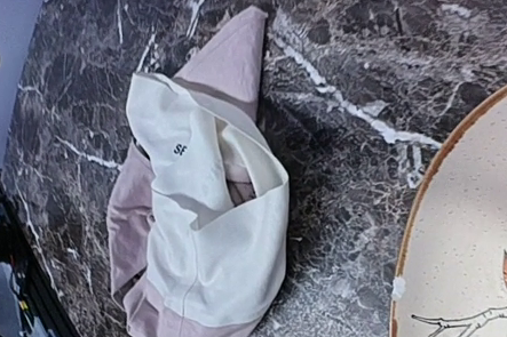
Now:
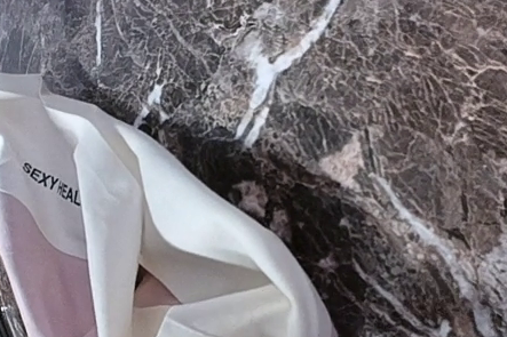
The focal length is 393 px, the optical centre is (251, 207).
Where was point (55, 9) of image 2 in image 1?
[90, 30]
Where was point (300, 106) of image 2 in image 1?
[208, 12]
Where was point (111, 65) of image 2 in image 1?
[128, 39]
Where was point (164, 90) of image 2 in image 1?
[156, 35]
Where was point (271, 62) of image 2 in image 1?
[197, 3]
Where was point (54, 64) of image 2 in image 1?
[92, 57]
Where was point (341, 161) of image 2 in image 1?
[222, 21]
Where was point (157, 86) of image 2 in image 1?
[152, 35]
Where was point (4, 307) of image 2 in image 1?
[43, 260]
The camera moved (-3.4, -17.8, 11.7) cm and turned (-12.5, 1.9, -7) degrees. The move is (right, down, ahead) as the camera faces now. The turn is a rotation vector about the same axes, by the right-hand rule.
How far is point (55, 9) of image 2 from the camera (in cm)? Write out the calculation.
In image 1: (90, 30)
Lens distortion: too large to triangulate
Estimated depth ≈ 22.8 cm
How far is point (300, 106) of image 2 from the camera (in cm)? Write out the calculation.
In image 1: (208, 12)
Lens distortion: too large to triangulate
Estimated depth ≈ 11.6 cm
